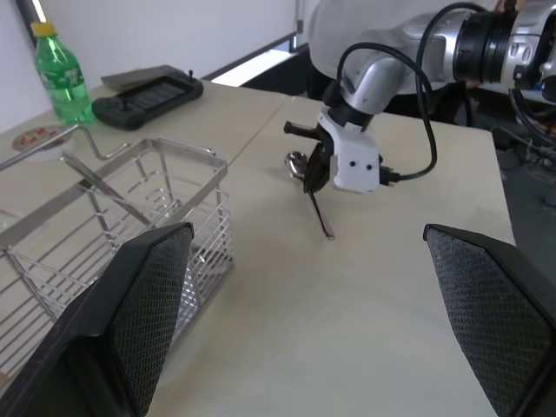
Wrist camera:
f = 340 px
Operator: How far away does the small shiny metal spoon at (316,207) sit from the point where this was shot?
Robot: 42.4 centimeters
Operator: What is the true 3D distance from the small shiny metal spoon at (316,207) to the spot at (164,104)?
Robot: 39.0 centimeters
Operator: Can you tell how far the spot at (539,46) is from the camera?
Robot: 26.1 centimeters
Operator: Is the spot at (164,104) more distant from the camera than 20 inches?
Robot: yes
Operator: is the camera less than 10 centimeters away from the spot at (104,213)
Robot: no
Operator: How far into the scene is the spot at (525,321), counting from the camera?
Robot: 6.2 centimeters
